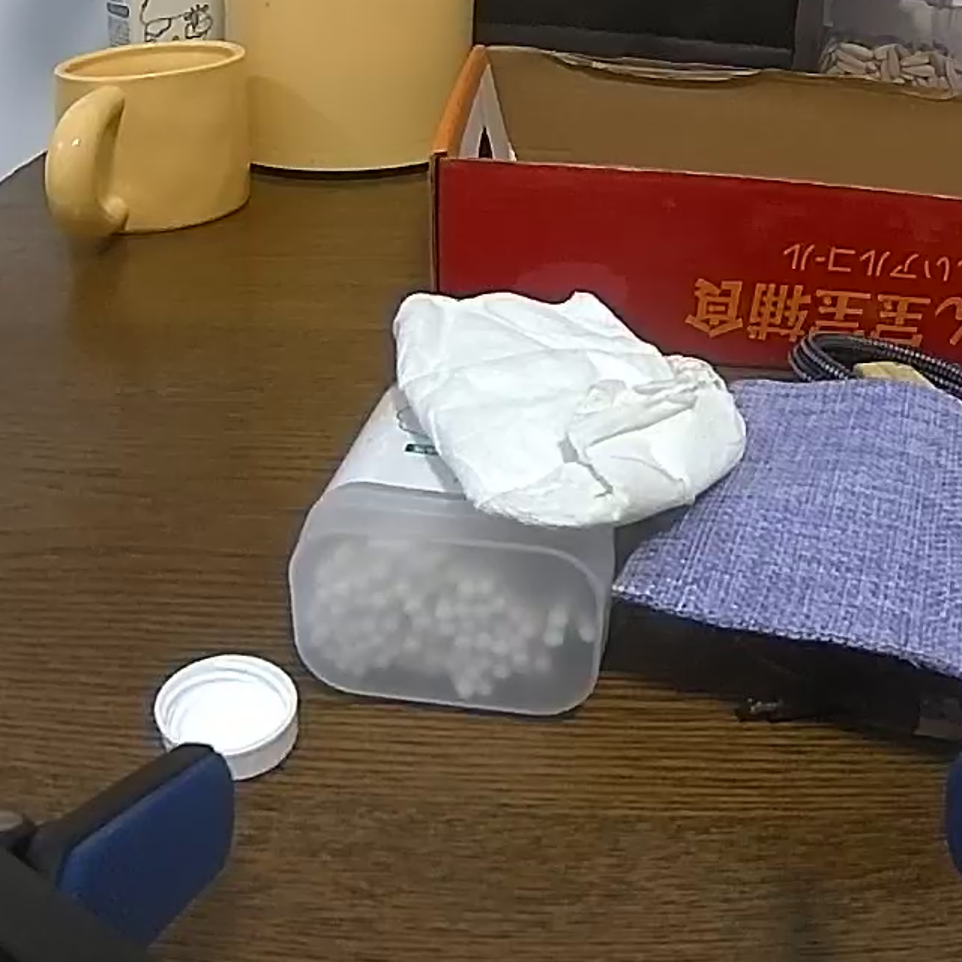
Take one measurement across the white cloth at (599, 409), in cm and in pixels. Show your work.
True size: about 7.2 cm
Endpoints: (407, 409), (736, 409)
Size in pixels = 736 - 407 = 329 px
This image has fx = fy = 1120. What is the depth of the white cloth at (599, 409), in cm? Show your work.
Distance from the camera = focal length * true size / size in pixels = 1120 * 7.2 / 329 = 24.5 cm
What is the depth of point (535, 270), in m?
0.363
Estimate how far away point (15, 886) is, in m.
0.079
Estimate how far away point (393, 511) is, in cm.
21.8
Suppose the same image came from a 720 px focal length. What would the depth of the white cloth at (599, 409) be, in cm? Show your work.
Distance from the camera = focal length * true size / size in pixels = 720 * 7.2 / 329 = 15.8 cm
